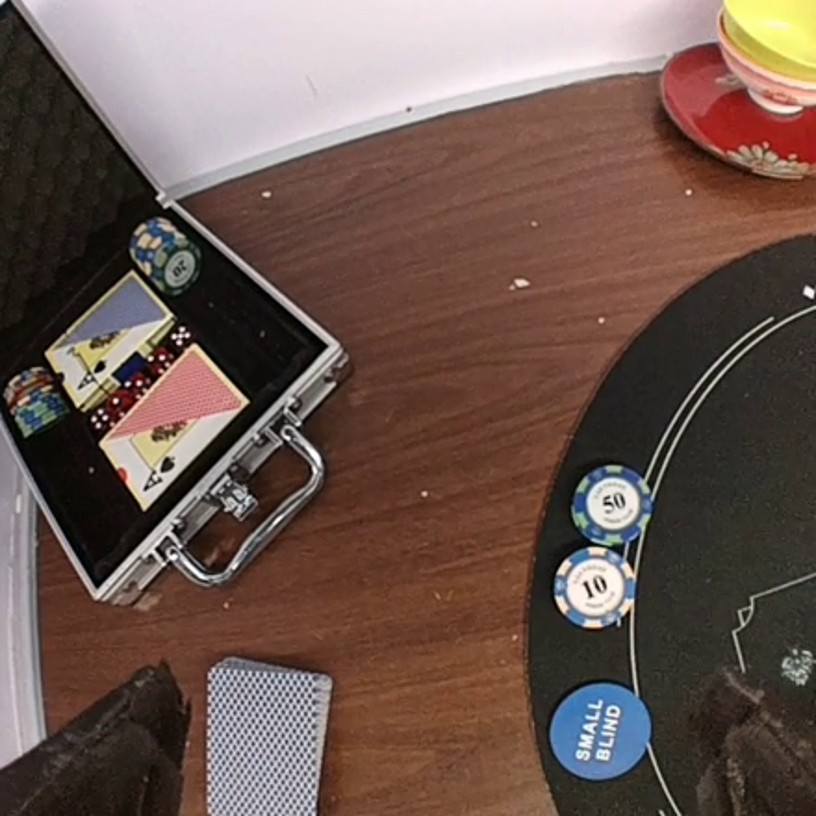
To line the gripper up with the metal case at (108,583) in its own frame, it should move 185 mm left and 140 mm down.
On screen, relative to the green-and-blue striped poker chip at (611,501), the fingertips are lower.
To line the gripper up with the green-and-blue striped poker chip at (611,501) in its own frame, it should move 87 mm right and 89 mm down.
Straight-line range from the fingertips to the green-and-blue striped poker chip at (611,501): 227 mm.
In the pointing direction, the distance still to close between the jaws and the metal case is 171 mm.
